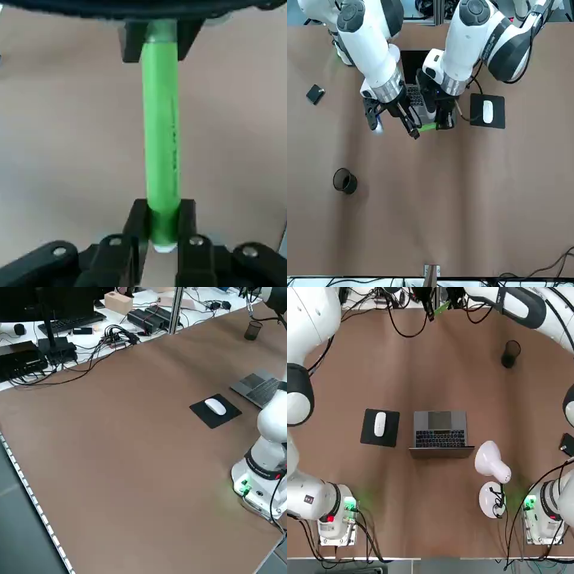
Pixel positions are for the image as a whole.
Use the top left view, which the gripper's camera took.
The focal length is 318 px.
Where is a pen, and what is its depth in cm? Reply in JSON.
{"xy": [162, 126], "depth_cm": 13.7}
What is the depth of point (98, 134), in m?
0.546
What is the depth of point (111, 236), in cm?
11.2
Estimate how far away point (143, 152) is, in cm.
53.7
